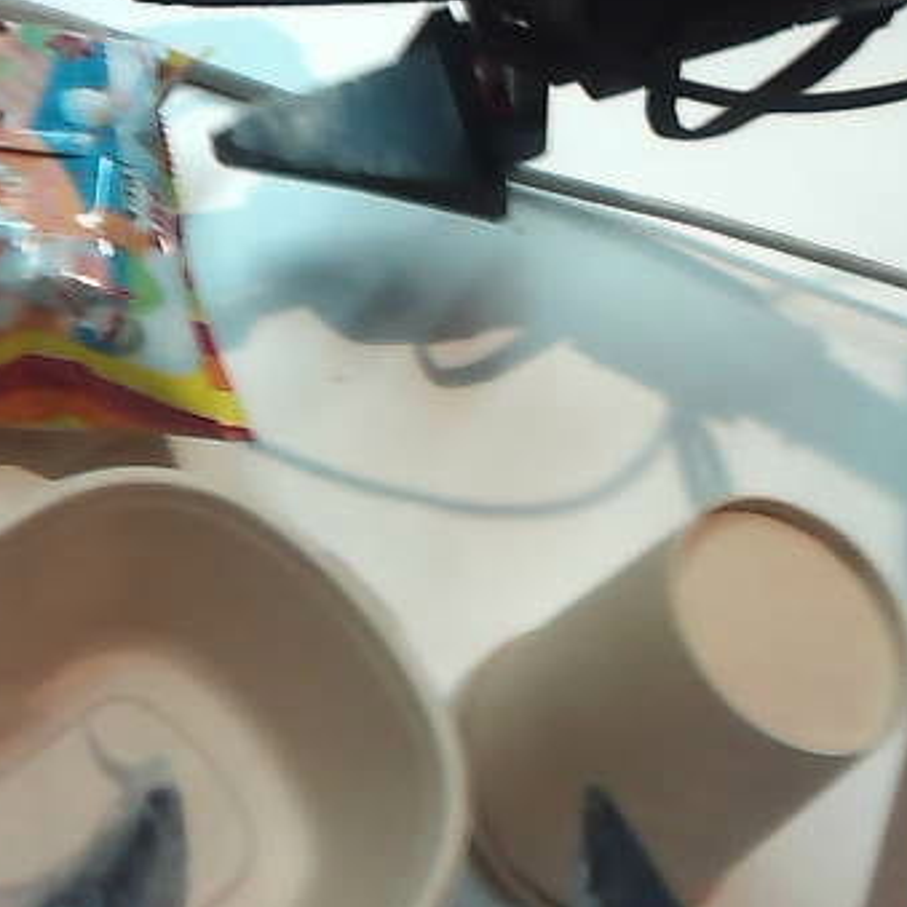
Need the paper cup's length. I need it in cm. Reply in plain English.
11.3 centimeters end to end.

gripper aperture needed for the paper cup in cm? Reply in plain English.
Somewhere near 5.8 centimeters.

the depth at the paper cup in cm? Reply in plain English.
Depth: 22.5 centimeters.

